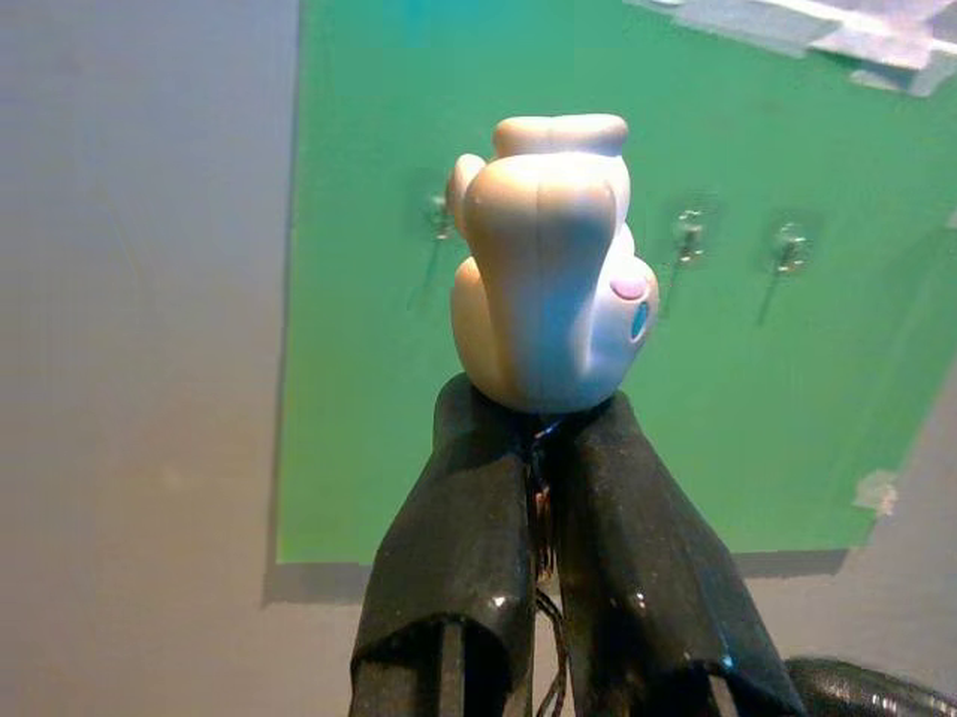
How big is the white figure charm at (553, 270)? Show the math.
Actual size ≈ 3.6 cm
Edge pixels: (548, 119), (558, 411)
Apparent size = √((558 − 548)² + (411 − 119)²) = 292 px
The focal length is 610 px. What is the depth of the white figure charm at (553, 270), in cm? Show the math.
Distance from the camera = focal length × actual size ÷ apparent size = 610 × 3.6 ÷ 292 = 7.5 cm
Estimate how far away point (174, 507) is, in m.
0.462
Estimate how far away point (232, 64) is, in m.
0.323
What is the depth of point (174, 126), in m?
0.333
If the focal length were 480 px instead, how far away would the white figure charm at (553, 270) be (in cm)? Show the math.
Distance from the camera = focal length × actual size ÷ apparent size = 480 × 3.6 ÷ 292 = 5.9 cm
